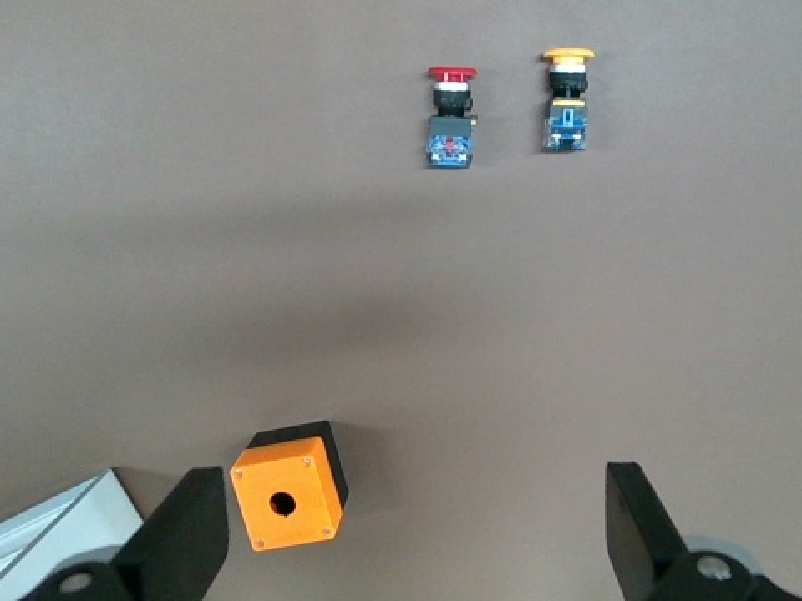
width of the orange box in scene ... 91 millimeters
